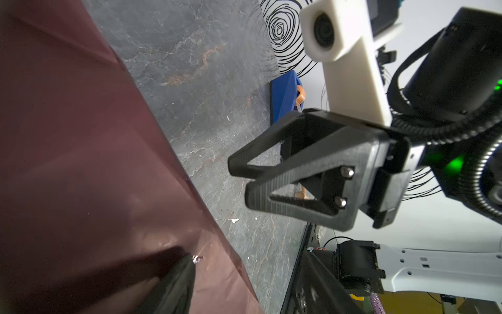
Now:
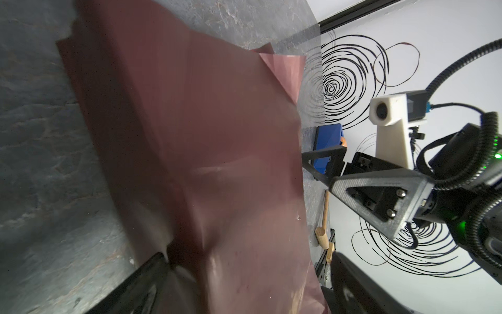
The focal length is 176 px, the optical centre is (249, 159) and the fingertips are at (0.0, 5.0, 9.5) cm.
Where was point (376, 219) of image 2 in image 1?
[322, 215]
